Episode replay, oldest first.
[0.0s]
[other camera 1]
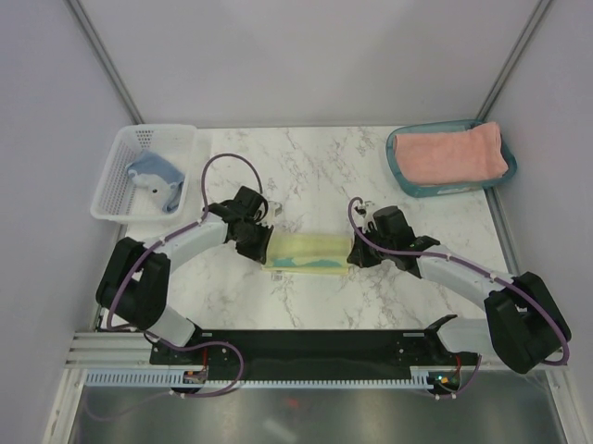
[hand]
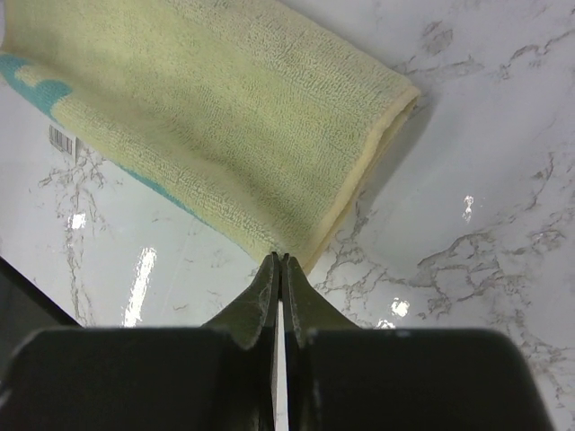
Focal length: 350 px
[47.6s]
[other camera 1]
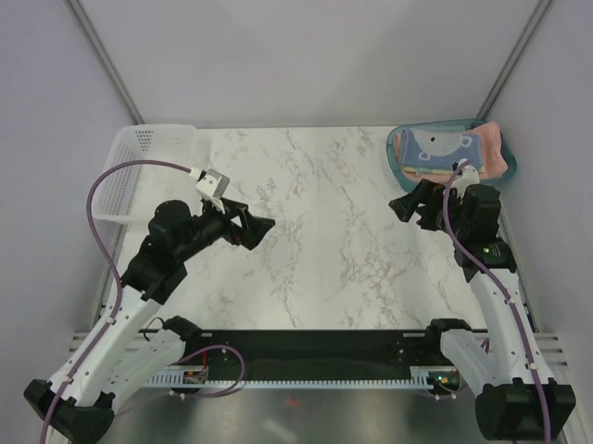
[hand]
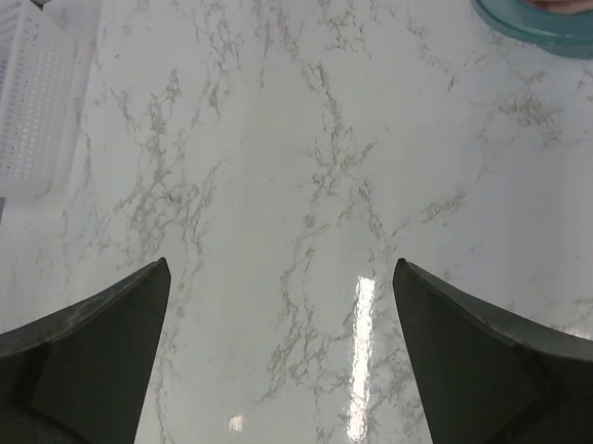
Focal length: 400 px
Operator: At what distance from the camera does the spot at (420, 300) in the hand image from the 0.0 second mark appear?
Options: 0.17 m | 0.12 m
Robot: 0.17 m
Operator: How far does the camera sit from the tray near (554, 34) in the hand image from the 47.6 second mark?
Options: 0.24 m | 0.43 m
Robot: 0.24 m
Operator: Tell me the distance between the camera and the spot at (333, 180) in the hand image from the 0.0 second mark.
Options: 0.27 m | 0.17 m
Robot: 0.17 m
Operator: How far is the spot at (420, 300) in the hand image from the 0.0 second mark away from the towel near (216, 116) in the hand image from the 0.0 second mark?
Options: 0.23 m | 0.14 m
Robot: 0.14 m
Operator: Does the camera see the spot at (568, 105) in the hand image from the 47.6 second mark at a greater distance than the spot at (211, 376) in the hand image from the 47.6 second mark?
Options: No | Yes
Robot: No
